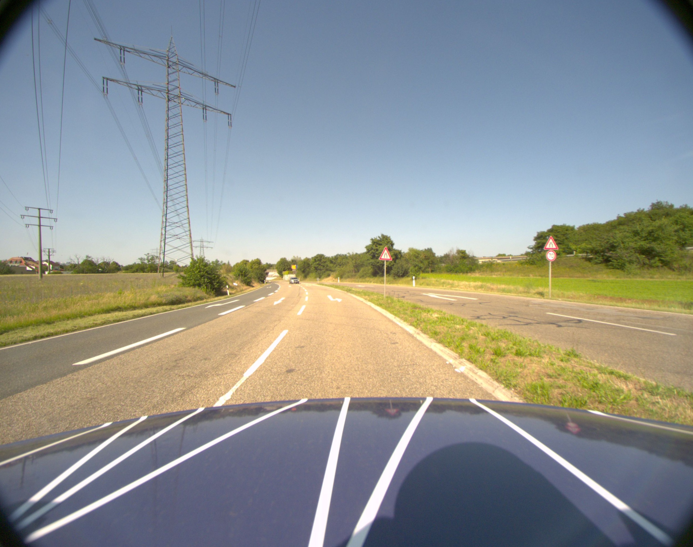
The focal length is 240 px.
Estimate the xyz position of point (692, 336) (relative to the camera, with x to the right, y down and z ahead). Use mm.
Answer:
(7868, 1386, 5563)

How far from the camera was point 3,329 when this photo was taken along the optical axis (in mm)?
8034

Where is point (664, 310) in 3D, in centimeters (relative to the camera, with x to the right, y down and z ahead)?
(1261, 136, 968)

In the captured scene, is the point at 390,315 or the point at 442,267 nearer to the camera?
the point at 390,315

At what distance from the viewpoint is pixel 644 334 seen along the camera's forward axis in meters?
5.94

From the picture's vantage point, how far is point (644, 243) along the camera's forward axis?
3710 centimetres

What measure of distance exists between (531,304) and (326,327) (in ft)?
33.2

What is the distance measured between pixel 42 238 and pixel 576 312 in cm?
9146

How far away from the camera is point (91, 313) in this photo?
10918 millimetres

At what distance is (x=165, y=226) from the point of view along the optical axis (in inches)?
1998

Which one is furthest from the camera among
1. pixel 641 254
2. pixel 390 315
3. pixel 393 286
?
pixel 641 254

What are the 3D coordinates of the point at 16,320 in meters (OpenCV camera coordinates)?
(-11.38, 1.50, 8.36)

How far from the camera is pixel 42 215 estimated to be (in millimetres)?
55453

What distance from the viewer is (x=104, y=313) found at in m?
11.3

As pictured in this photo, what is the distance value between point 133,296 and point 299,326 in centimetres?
1468

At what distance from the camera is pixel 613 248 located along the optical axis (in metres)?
39.5

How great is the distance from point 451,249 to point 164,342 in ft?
218

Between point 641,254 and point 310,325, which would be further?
point 641,254

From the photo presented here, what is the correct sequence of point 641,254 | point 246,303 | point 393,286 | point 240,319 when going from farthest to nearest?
point 641,254 > point 393,286 > point 246,303 > point 240,319

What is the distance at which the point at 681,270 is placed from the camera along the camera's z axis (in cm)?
3145

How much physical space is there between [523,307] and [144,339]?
14.0m

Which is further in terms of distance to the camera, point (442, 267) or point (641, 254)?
point (442, 267)

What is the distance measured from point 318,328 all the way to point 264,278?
70.5 metres
